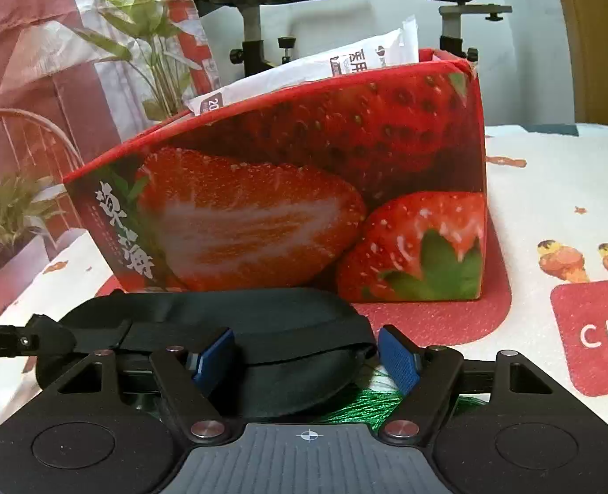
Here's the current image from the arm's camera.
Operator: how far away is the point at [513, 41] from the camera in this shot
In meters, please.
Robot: Around 0.765 meters.
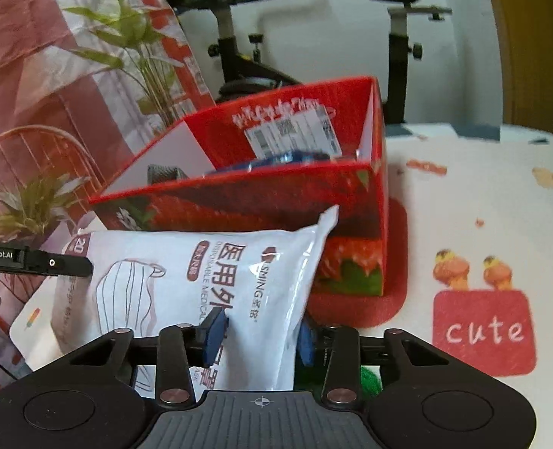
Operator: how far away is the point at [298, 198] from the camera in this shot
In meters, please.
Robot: Around 0.178 meters.
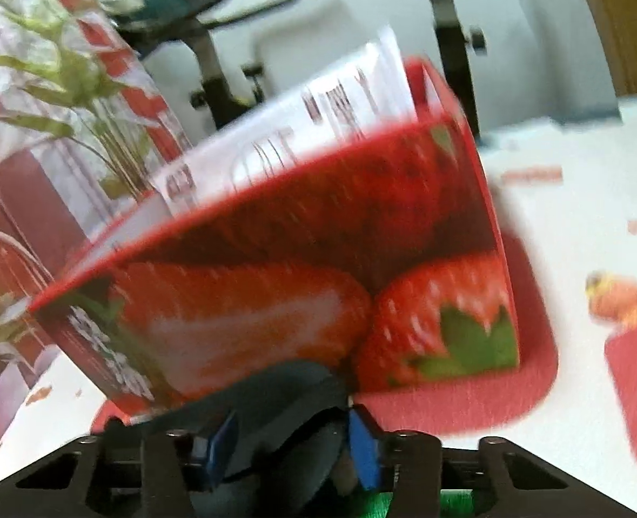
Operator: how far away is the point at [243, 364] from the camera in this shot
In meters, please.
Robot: Around 0.210 meters.
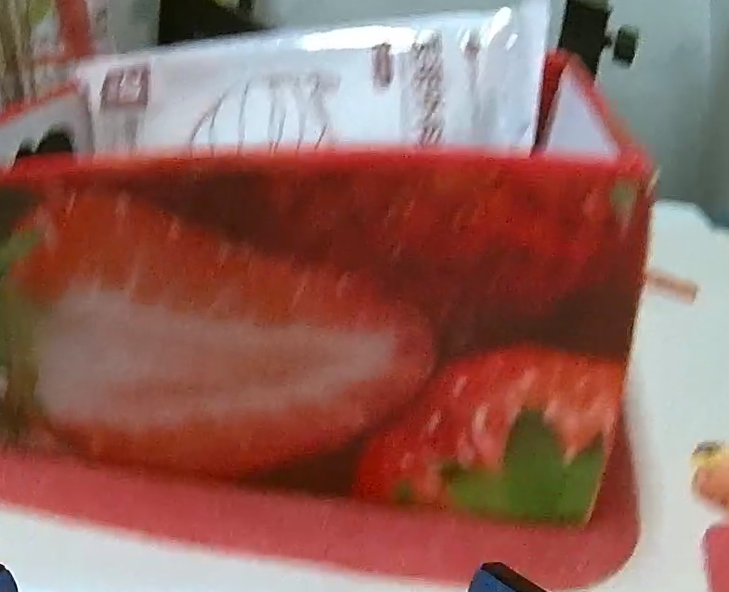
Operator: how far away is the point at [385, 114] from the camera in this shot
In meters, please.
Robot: Around 0.358 meters.
